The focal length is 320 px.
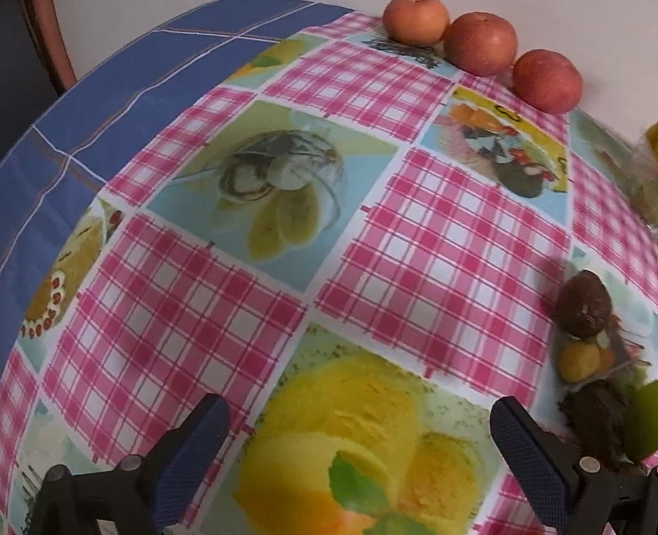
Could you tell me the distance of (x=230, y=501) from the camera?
0.104 m

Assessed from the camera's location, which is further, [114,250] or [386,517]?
[114,250]

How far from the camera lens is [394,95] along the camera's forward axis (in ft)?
0.699

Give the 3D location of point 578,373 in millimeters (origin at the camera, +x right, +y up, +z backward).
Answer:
(127, -51, -116)

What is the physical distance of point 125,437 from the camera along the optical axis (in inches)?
4.42

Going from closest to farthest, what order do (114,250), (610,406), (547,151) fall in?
(610,406), (114,250), (547,151)

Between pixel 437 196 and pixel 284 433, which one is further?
pixel 437 196

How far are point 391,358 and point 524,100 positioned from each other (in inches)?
11.75

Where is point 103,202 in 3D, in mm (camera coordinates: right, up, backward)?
(-153, 48, -170)

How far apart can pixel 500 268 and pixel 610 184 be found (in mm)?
200

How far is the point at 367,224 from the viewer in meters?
0.164

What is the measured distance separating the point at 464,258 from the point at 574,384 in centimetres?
10.0

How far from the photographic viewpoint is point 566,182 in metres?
0.188

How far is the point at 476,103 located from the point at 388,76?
0.078m

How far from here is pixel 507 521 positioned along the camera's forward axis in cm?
9.7

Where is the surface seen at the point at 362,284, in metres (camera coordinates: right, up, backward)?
(0.016, -0.008, -0.149)

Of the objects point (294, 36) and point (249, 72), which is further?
point (294, 36)

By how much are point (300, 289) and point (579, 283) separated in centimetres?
14.6

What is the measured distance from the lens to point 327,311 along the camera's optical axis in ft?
0.467

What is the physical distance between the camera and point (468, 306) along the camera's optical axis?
5.74 inches

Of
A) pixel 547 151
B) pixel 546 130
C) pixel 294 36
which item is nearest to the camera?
pixel 547 151

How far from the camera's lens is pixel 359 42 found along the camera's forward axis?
0.262 m

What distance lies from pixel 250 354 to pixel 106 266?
10.6 centimetres
